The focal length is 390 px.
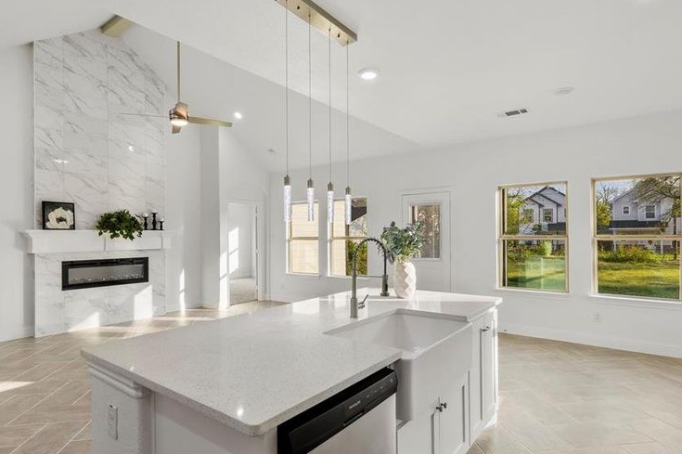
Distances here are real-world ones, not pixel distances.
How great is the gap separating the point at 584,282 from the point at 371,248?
3.02m

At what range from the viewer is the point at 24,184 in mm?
5108

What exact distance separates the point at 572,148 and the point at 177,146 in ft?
19.8

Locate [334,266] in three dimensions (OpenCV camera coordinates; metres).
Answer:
(-0.12, 0.73, 7.17)

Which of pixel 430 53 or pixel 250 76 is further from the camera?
pixel 250 76

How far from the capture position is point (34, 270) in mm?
5100

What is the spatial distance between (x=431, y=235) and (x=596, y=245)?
2.09 meters

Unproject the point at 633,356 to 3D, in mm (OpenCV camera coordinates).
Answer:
(3174, 1404, 4336)

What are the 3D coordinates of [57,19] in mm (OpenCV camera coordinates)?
(-3359, -2453, 4602)

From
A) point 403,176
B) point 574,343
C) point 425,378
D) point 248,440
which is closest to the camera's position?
point 248,440

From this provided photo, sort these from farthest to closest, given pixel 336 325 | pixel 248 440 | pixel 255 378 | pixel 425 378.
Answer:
1. pixel 336 325
2. pixel 425 378
3. pixel 255 378
4. pixel 248 440

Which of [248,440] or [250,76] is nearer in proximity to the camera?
[248,440]

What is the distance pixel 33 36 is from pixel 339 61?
435cm

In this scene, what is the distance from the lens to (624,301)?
456 cm

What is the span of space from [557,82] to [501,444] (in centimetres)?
296

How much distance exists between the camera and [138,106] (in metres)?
6.34

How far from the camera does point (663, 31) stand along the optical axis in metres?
2.65

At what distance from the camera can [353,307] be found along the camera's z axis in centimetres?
234

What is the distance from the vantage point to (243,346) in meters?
1.71

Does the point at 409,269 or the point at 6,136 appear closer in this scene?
the point at 409,269

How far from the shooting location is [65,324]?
210 inches

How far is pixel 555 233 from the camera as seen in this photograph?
16.7 feet

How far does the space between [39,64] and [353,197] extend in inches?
192
